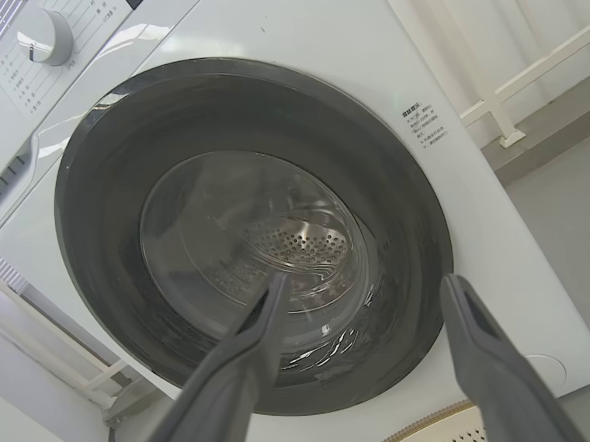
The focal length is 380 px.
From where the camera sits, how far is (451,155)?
1.277 ft

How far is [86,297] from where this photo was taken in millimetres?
526

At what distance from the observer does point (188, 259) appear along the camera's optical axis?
1.794 feet

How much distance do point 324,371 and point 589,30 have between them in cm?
116.6

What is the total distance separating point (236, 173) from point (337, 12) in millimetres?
208

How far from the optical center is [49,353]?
1.502m

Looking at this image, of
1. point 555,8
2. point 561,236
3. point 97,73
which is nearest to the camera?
point 97,73

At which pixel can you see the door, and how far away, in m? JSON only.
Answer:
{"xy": [105, 199], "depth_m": 0.467}

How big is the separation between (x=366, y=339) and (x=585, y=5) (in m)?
1.141

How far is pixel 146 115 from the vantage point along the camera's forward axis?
1.327 ft

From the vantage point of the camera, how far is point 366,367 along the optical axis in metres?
0.484

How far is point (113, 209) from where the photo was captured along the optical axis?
18.85 inches

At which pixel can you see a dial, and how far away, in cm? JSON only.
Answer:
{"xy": [44, 37], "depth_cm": 41.5}

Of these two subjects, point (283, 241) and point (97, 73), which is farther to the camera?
point (283, 241)

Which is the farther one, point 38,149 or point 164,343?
point 164,343

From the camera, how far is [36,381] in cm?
143.0

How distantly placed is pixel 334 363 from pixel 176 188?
11.60 inches

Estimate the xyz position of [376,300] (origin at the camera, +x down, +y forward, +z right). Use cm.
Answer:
(9.8, 46.3, 10.0)

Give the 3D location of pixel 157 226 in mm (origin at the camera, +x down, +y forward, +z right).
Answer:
(8, 513, -169)
